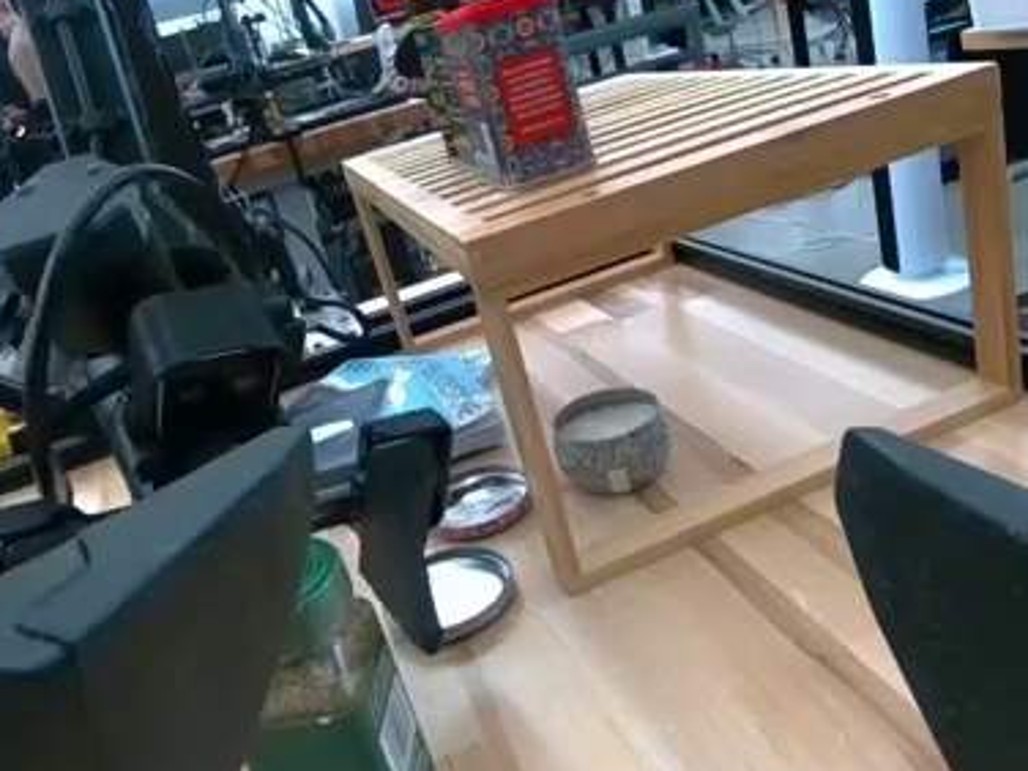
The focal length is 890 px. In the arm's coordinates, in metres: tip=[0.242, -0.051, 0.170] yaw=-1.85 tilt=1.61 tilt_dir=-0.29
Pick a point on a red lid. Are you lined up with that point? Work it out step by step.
Red lid: pixel (507, 4)
Where the gripper would land if lowered straight down: below the image
Gap right in the image ≈ 0.009 m
Gap up in the image ≈ 0.298 m
Image right, in the arm's axes = (cos(yaw), sin(yaw)) = (cos(-1.85), sin(-1.85)) = (-0.276, -0.961)
Image up, in the arm's axes = (-sin(yaw), cos(yaw)) = (0.961, -0.276)
Move = gap right · image right + gap up · image up = 0.009 · (-0.276, -0.961) + 0.298 · (0.961, -0.276) = (0.284, -0.091) m
Goal = tip + move = (0.242, -0.051) + (0.284, -0.091) = (0.526, -0.142) m
Distance to move = √(0.284² + (-0.091)²) = 0.298 m
Lined up (within 0.02 m)? 0.298 ≥ 0.02, so no
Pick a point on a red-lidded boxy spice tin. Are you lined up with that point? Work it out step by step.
Red-lidded boxy spice tin: pixel (531, 149)
Where the gripper would land if lowered straight down: below the image
Gap right in the image ≈ 0.005 m
Gap up in the image ≈ 0.299 m
Image right, in the arm's axes = (cos(yaw), sin(yaw)) = (cos(-1.85), sin(-1.85)) = (-0.276, -0.961)
Image up, in the arm's axes = (-sin(yaw), cos(yaw)) = (0.961, -0.276)
Move = gap right · image right + gap up · image up = 0.005 · (-0.276, -0.961) + 0.299 · (0.961, -0.276) = (0.286, -0.087) m
Goal = tip + move = (0.242, -0.051) + (0.286, -0.087) = (0.528, -0.138) m
Distance to move = √(0.286² + (-0.087)²) = 0.299 m
Lined up (within 0.02 m)? 0.299 ≥ 0.02, so no
